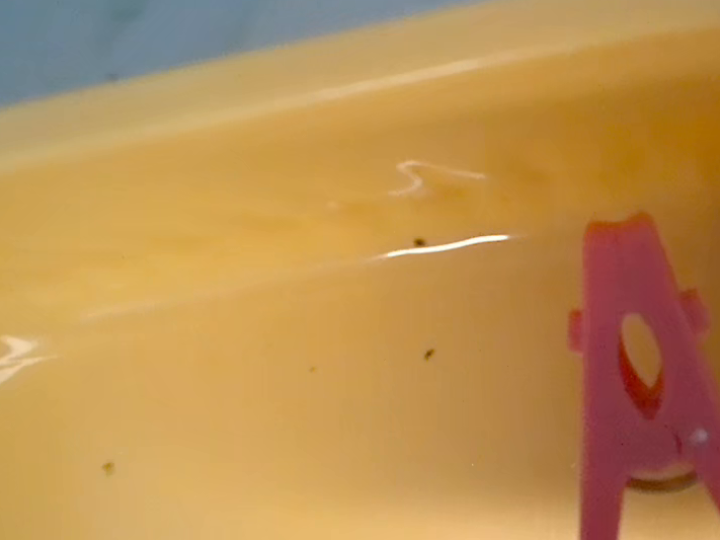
What is the Euclidean distance between the spot at pixel (429, 491) and the spot at pixel (435, 365) in cm? Round it.
=> 2cm
How far does the camera sit from the spot at pixel (348, 272)?
(A) 14cm (B) 21cm
=> (A) 14cm
Guess how far the spot at pixel (358, 346) is from the lens.
(A) 58cm (B) 14cm (C) 22cm (D) 36cm
=> (B) 14cm
distance camera the spot at pixel (696, 492)
(A) 11cm (B) 7cm
=> (A) 11cm
The spot at pixel (293, 276) and the spot at pixel (696, 492): distance?
(A) 9cm (B) 5cm
=> (A) 9cm
Is the spot at pixel (429, 491) in excess of 30cm from the lens?
(A) No (B) Yes
=> (A) No
